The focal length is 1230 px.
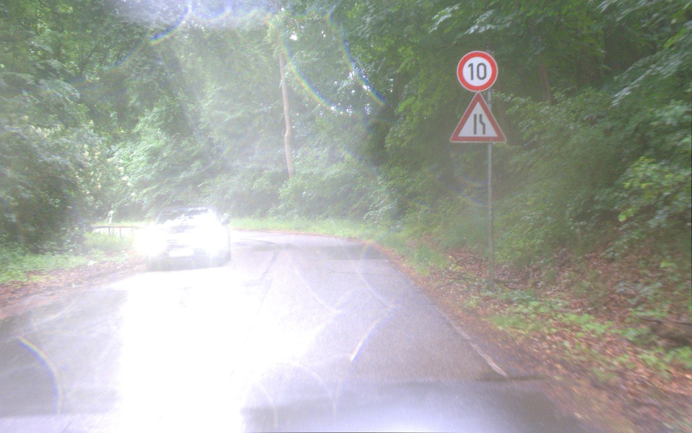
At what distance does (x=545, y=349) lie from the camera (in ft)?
39.2

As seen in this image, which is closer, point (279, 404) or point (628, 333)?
point (279, 404)

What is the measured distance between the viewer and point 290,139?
71256 mm

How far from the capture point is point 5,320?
1573 centimetres

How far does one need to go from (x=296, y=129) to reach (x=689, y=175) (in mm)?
55289

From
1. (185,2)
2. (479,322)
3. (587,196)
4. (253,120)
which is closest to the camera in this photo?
(479,322)

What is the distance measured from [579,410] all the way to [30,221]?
2735cm

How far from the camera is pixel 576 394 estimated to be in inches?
369

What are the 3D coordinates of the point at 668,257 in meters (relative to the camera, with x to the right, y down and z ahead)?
(4.48, 0.63, 17.03)

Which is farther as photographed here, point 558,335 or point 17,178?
point 17,178

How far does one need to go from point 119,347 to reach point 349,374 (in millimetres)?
2988

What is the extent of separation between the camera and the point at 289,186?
7047 centimetres

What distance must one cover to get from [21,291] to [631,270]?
32.5 feet

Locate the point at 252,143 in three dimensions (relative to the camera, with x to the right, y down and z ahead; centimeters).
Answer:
(-567, -428, 7719)

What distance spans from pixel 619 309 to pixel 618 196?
425 cm

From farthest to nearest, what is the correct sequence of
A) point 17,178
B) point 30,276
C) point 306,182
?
point 306,182 > point 17,178 > point 30,276

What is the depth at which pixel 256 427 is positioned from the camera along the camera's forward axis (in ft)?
26.9

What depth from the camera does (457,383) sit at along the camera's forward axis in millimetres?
9974

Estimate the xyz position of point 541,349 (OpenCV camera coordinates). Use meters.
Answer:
(1.90, 1.31, 11.84)

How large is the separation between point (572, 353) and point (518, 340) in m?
1.21

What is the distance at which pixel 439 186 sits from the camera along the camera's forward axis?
153 ft

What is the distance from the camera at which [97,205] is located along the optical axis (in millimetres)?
36992

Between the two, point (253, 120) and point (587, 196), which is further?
point (253, 120)
